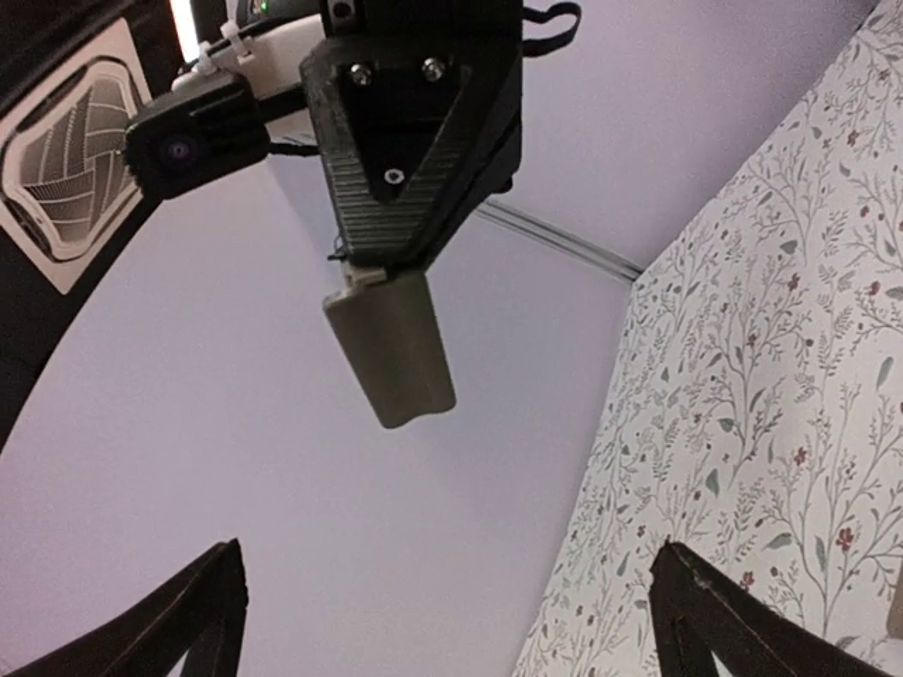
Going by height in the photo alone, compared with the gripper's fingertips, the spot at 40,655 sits lower.
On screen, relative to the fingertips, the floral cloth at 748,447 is higher.
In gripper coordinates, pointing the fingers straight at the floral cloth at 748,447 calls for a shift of 26.8 centimeters right and 16.3 centimeters down.
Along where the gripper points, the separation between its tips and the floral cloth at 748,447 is 22.5 centimeters.
